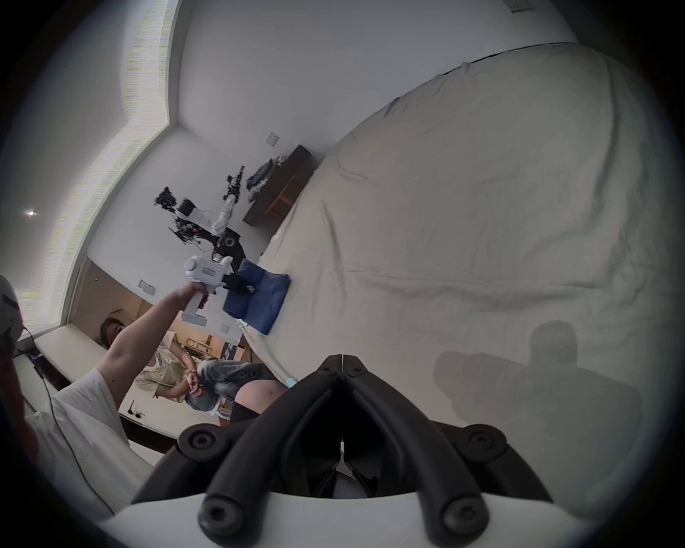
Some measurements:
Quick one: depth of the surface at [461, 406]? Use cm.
14.2 cm
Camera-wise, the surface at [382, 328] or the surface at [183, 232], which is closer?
the surface at [382, 328]
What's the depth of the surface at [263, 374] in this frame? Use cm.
80.8 cm
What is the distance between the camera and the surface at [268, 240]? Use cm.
234.3 cm
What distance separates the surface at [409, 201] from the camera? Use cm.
36.2 cm
